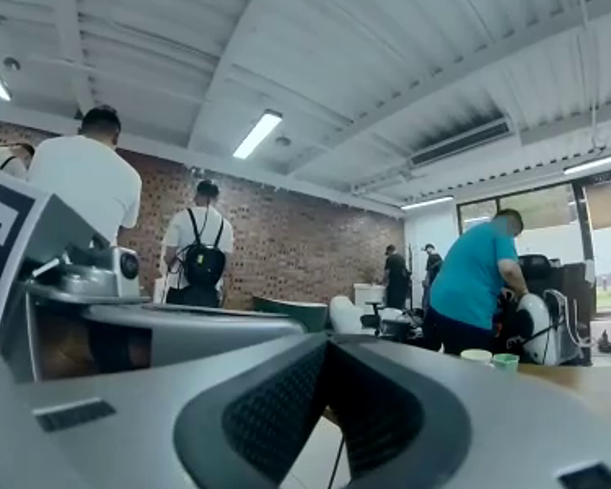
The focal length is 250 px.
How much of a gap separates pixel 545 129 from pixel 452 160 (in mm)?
1385

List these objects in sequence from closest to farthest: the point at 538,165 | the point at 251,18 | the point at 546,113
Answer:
1. the point at 251,18
2. the point at 546,113
3. the point at 538,165

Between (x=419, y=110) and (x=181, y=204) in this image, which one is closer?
(x=419, y=110)

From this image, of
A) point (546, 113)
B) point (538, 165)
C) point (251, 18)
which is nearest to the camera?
point (251, 18)

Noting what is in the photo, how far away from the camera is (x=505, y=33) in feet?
3.826

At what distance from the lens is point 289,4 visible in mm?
1324

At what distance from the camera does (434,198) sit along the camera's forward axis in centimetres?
462.1

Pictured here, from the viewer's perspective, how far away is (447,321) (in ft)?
4.315

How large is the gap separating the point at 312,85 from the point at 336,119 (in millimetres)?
622

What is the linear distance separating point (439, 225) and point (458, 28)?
4.022 meters

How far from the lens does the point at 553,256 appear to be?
3232 millimetres

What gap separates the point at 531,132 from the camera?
90.47 inches

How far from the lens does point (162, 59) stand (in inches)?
73.29

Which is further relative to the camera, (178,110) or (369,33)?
(178,110)

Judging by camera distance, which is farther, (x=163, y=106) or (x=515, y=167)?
(x=515, y=167)

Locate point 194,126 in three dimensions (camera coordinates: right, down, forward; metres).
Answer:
(-1.410, -1.433, 2.747)

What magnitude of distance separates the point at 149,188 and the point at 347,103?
2.851 m

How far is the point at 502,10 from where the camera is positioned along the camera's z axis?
986 mm

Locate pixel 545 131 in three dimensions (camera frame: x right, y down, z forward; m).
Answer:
(3.121, -1.405, 2.143)

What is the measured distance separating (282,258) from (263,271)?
1.322ft

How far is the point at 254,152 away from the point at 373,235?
300.2 centimetres

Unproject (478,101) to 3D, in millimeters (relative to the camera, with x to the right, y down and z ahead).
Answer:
(1912, -1557, 2069)

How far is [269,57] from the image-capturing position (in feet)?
6.193
